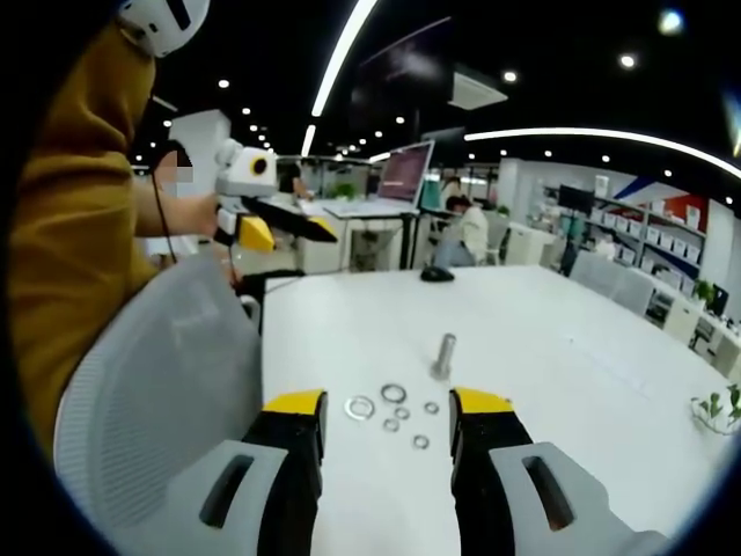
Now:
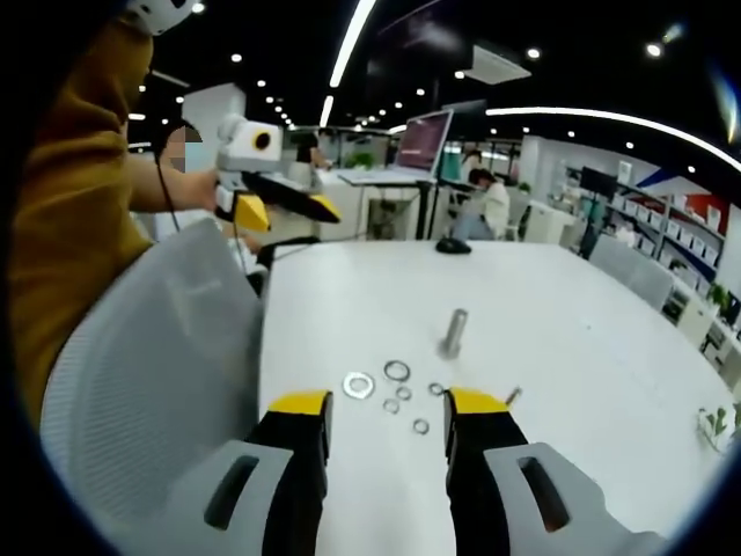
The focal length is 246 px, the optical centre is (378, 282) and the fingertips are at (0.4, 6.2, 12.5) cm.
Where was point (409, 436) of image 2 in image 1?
[409, 452]
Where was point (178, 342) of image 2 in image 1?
[185, 370]
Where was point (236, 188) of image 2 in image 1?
[238, 211]
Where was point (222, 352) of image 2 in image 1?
[225, 382]
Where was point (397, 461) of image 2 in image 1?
[400, 474]
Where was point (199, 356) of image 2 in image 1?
[204, 385]
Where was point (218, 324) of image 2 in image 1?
[219, 355]
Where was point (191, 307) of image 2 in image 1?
[195, 336]
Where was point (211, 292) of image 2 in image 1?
[213, 321]
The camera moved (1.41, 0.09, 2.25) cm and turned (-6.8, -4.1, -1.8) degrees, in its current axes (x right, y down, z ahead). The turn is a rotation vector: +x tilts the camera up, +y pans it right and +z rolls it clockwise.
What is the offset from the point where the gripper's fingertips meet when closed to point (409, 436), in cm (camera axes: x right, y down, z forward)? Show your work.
Same point in image 1: (409, 452)
Lens distortion: too large to triangulate
Estimated depth ≈ 20.3 cm
Right of the camera ≈ 3.0 cm
Down from the camera ≈ 14.9 cm
Offset = (right, down, depth) − fingertips = (3.0, 14.9, 20.3) − (0.4, 6.2, 12.5) = (2.6, 8.7, 7.8) cm
Would closing now pinch that exact spot? no
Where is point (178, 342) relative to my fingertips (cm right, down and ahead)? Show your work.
Same point in image 1: (185, 370)
Lens distortion: large, but it has little effect on this depth
Without the rotation = (185, 370) rotated by (6.8, 4.1, 1.8) degrees = (215, 329)
Shift in x = 215 − 178 = 37 px
Pixels from centre = 215 − 378 = -163 px
Depth = (focal length × move right − pixels from centre × move ahead) / shift = (246 × 1.41 − (-163) × 2.25) / 37 = (346.86 − (-366.75)) / 37 = 713.61 / 37 = 19.3 cm
Right of the camera ≈ -21.3 cm
Down from the camera ≈ 6.4 cm
Offset = (right, down, depth) − fingertips = (-21.3, 6.4, 19.3) − (0.4, 6.2, 12.5) = (-21.7, 0.2, 6.8) cm
Would closing now pinch that exact spot? no
